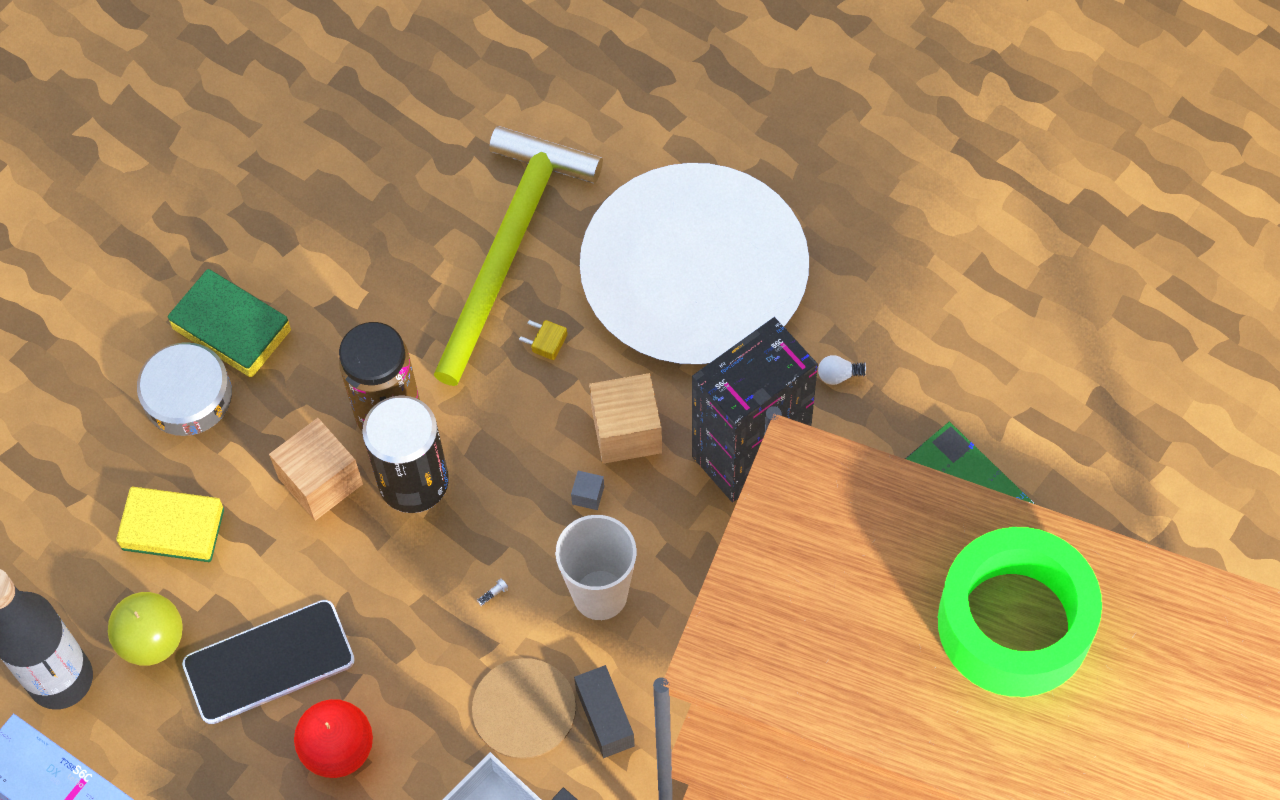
**How far does the camera sit from the sponge at pixel (229,322)? Reply in plain English.**
It's 2.26 m away.

**From this vantage point, how far off is the hammer at pixel (510,234)? Reply in plain English.**
It's roughly 2.30 m from the lens.

**Checking: how far is the block at pixel (604,711) from my camera right now? Reply in plain English.**
It's roughly 2.07 m from the lens.

